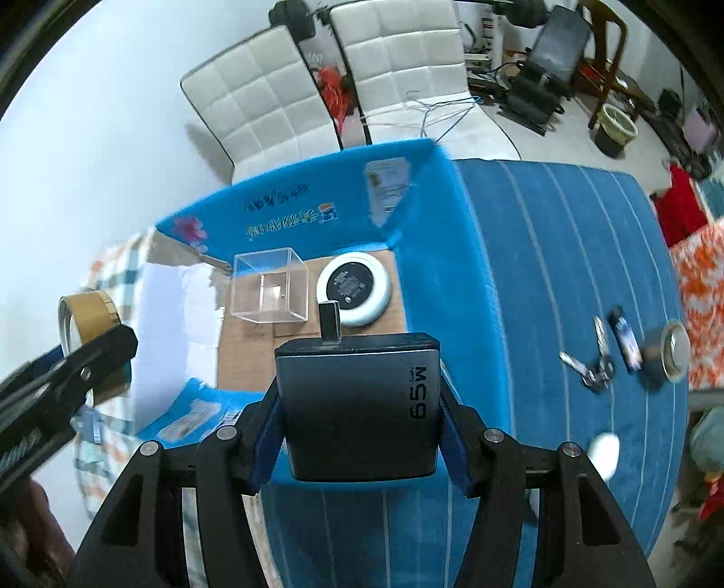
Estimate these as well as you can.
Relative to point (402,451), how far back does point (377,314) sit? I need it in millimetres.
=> 176
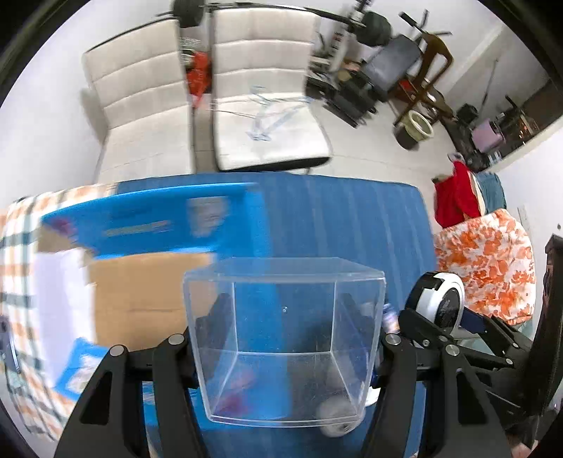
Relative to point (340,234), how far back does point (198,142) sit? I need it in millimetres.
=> 697
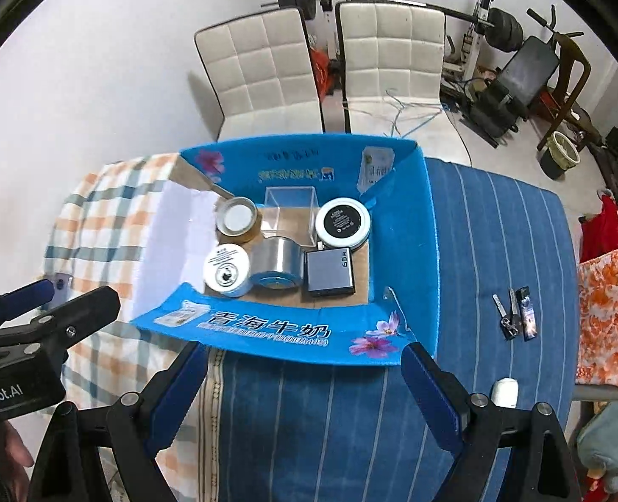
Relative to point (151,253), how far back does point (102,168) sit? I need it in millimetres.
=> 243
